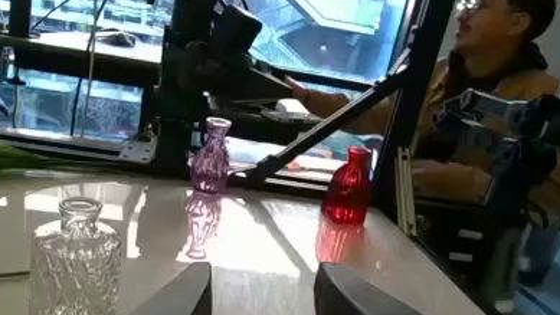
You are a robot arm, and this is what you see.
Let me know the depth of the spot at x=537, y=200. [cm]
about 92.1 cm
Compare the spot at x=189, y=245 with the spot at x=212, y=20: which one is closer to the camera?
the spot at x=189, y=245
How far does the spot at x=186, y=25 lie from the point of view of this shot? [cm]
about 62.5 cm
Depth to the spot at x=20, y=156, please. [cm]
about 65.5 cm
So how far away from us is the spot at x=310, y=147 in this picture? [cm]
about 79.4 cm
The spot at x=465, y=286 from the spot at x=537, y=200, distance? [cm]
about 41.7 cm
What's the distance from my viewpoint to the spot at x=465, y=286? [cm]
about 59.4 cm
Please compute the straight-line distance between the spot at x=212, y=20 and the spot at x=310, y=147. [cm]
about 27.2 cm
